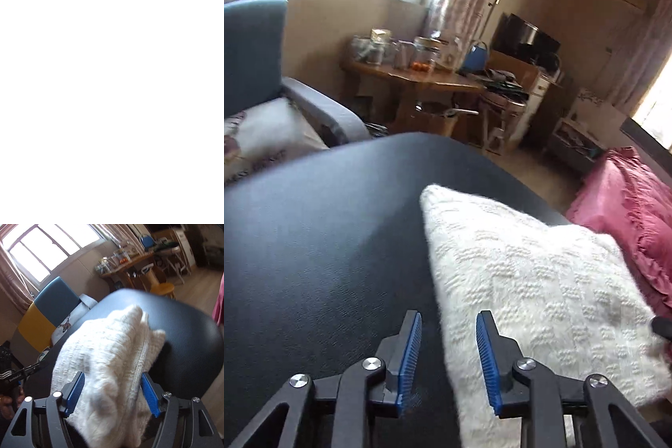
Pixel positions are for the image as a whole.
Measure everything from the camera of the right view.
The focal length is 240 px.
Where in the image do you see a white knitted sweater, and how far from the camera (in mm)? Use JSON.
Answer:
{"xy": [536, 293], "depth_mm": 181}

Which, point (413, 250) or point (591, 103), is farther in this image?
point (591, 103)

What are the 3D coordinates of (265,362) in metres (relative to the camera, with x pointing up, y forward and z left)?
(-0.109, 0.135, 0.152)

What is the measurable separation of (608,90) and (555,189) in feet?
4.181

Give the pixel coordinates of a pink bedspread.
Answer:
(663,245)

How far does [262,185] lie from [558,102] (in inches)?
96.80

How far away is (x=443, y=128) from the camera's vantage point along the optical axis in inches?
40.28

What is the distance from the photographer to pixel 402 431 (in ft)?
0.442

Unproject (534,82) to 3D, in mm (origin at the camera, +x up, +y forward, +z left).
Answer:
(1051, 1494, -619)

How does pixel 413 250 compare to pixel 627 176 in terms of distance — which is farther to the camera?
pixel 627 176

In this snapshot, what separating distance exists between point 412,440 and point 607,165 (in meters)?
1.638

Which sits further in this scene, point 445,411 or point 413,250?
point 413,250

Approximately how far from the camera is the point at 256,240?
0.683ft

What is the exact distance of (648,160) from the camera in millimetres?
1682

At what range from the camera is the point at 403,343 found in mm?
86

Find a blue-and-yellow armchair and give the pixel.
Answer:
(230, 58)

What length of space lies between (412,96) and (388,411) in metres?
0.953

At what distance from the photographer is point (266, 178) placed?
10.76 inches

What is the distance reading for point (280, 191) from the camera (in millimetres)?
266

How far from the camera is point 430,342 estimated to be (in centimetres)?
19.8
